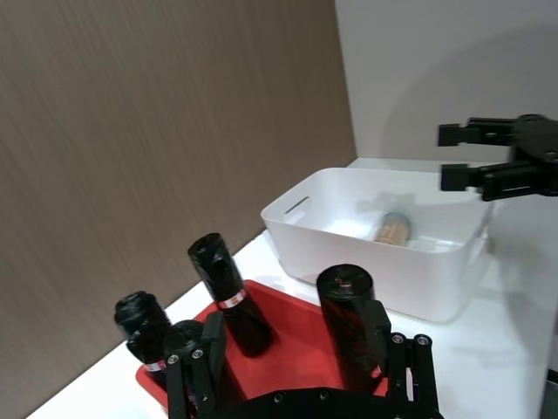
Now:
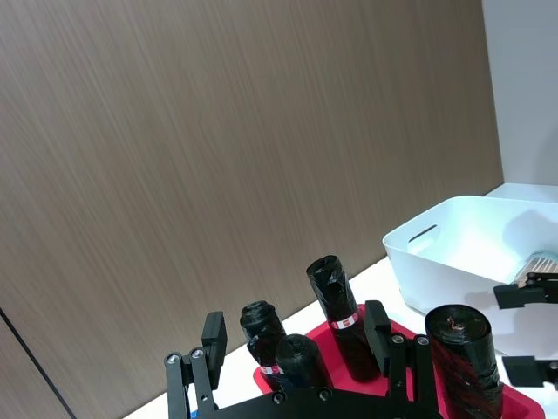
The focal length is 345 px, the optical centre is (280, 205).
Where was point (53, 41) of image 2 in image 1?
out of view
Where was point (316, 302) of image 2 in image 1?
[201, 284]
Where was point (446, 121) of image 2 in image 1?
[310, 99]
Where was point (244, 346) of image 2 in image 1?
[121, 345]
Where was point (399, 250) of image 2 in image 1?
[279, 222]
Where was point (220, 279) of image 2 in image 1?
[81, 276]
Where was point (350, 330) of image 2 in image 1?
[240, 307]
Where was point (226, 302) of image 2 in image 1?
[91, 300]
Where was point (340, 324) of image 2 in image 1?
[228, 302]
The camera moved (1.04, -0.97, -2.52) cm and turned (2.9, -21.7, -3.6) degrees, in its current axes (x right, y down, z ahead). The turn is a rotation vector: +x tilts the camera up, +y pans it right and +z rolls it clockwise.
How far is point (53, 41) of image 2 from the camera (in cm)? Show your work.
Same point in image 1: out of view, so can't triangulate
Depth ≈ 42.0 cm
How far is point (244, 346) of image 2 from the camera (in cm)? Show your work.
Same point in image 1: (121, 345)
Lens distortion: small
With the camera's turn undone = (121, 345) rotated by (-2.9, 21.7, 3.6) degrees = (252, 346)
Disparity in x = 252 - 244 = 8 px, too small to triangulate
Depth ≈ 58.7 cm
